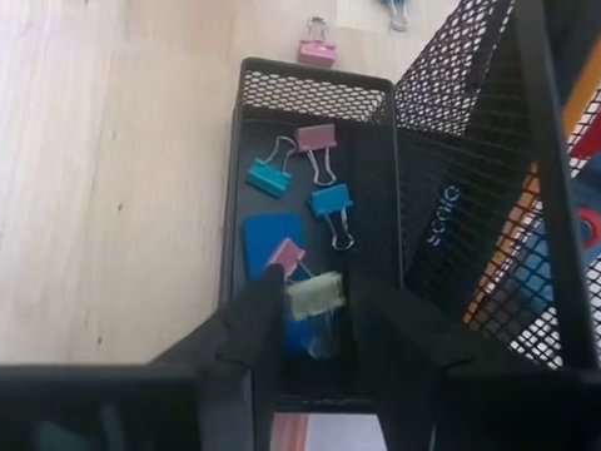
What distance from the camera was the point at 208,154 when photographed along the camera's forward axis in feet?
0.505

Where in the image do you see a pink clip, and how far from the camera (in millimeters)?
(317, 50), 174 millimeters

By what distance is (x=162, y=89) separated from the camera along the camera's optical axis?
15.5cm

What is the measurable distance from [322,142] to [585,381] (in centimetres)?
13.2

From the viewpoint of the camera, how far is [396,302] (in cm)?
8.2

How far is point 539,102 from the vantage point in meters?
0.073

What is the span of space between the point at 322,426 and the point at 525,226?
0.283 ft

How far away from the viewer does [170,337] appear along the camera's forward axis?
0.136m

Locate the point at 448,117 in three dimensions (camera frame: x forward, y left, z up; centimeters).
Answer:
(10.6, -3.8, 2.8)

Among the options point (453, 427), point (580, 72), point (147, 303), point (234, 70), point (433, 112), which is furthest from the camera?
point (234, 70)

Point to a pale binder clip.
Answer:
(316, 297)

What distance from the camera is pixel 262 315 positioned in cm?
7.6

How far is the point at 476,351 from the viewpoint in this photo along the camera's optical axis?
6.4 centimetres

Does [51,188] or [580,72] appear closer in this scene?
[580,72]

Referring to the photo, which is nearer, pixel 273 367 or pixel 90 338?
pixel 273 367

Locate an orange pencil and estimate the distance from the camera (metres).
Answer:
(496, 262), 0.091 metres

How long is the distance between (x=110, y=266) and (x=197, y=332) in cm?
8.2

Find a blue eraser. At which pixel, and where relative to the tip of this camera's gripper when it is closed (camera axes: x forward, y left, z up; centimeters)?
[264, 238], offset (3.5, 1.8, 1.3)

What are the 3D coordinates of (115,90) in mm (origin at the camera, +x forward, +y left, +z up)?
(151, 70, 51)

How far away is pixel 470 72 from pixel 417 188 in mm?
33

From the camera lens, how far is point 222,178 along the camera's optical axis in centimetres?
15.3
